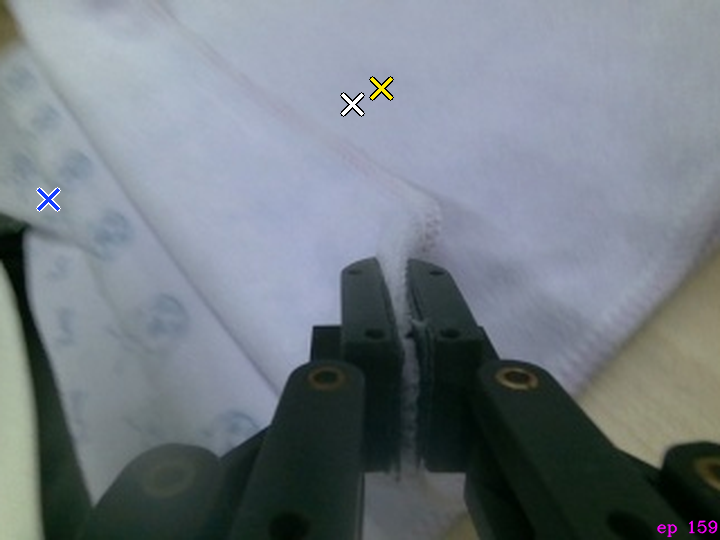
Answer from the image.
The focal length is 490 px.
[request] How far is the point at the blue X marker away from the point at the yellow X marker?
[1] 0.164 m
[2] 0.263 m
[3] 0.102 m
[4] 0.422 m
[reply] 1
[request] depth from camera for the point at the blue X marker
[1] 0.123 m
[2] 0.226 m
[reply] 2
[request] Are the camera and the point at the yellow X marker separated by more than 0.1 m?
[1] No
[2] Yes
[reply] 2
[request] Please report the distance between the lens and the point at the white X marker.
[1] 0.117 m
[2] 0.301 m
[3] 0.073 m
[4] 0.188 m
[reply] 4
